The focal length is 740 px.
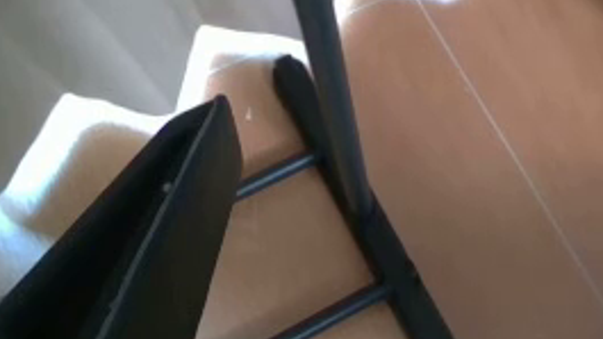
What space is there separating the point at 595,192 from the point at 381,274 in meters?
0.251

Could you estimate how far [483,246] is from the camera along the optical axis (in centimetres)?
77.3

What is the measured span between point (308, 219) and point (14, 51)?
0.320m

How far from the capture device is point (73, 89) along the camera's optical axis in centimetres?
82.7

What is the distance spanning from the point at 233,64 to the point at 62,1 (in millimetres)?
286

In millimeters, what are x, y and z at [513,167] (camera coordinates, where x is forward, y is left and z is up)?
(800, -232, 3)

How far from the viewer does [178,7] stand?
808 mm

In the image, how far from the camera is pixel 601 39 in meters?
0.842

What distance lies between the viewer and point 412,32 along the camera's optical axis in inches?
34.69

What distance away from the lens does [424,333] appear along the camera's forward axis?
28.39 inches

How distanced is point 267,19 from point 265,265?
0.854 ft

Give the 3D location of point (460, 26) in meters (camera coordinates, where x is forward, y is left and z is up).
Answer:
(0.876, -0.190, 0.173)

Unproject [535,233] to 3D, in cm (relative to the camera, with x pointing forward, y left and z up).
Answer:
(76.9, -24.8, -6.8)

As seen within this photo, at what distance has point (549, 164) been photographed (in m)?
0.795

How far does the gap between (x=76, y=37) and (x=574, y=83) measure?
52.2 centimetres

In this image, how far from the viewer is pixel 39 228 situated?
85.7cm

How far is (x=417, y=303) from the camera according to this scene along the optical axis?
733 millimetres

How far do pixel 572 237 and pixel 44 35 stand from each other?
543 millimetres
